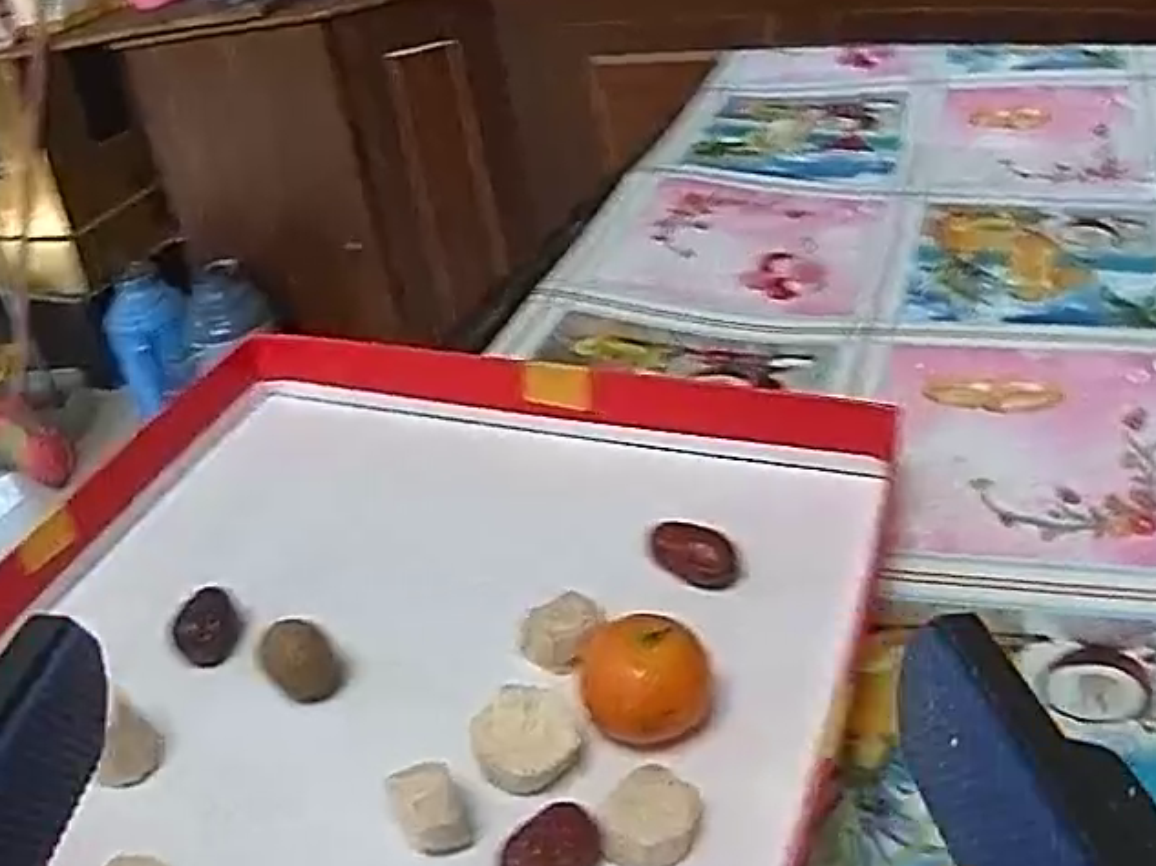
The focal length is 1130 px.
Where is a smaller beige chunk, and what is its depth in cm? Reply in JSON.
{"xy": [525, 737], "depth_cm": 27.1}
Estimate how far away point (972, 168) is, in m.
0.584
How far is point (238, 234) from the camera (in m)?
1.829
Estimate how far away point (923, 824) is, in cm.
24.4
